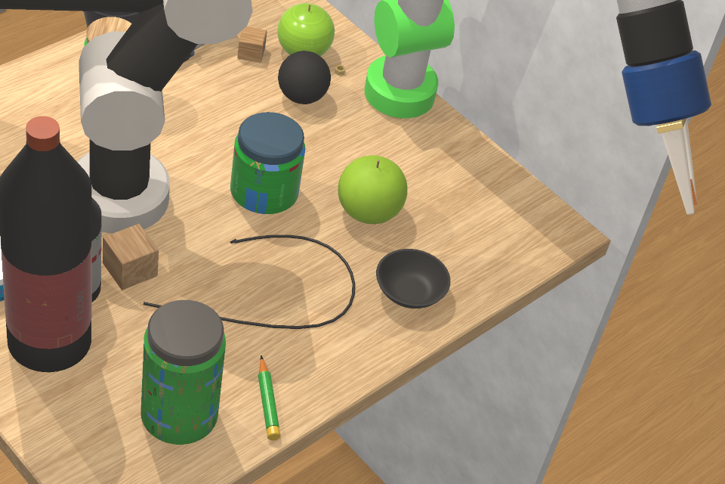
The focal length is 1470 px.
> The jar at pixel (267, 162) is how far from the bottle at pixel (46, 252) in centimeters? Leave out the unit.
34
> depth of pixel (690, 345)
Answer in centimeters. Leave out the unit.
288
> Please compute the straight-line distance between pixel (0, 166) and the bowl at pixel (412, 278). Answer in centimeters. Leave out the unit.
50
